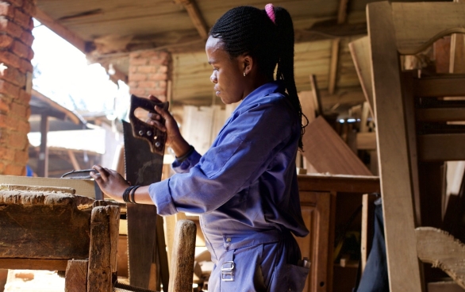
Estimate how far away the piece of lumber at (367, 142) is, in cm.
479.7
